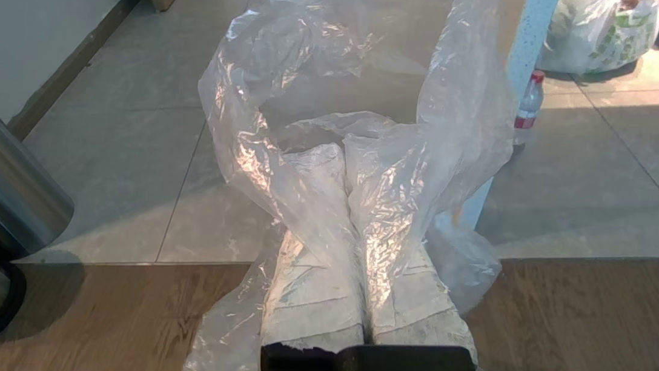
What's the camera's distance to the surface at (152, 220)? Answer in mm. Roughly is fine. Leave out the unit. 979
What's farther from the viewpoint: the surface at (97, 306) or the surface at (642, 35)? surface at (642, 35)
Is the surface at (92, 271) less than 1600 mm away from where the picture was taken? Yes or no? yes
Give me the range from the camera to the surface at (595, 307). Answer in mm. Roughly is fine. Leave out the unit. 819
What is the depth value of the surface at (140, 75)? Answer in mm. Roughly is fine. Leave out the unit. 1480
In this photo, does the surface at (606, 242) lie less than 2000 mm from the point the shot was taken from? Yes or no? yes
